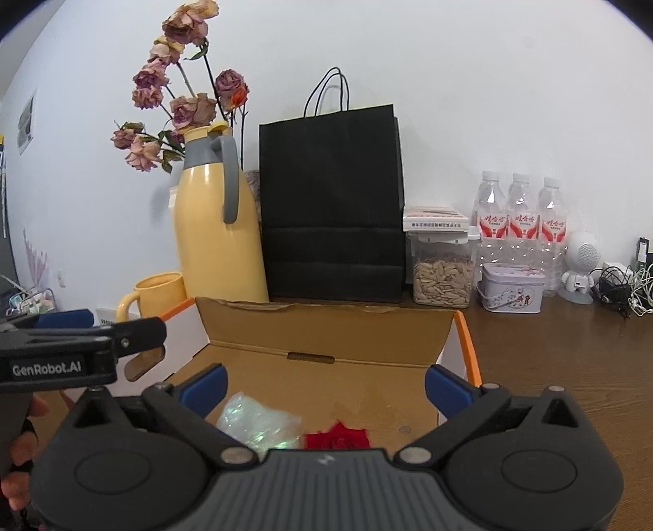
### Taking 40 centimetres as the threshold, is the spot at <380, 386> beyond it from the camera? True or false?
False.

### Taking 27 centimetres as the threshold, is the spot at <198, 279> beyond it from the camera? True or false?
True.

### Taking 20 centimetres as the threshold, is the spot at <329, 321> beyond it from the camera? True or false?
True.

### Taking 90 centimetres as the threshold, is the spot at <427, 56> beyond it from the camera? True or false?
False.

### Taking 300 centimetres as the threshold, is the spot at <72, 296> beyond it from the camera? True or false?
False.

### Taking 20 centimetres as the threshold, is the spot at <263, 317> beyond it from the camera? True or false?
True.

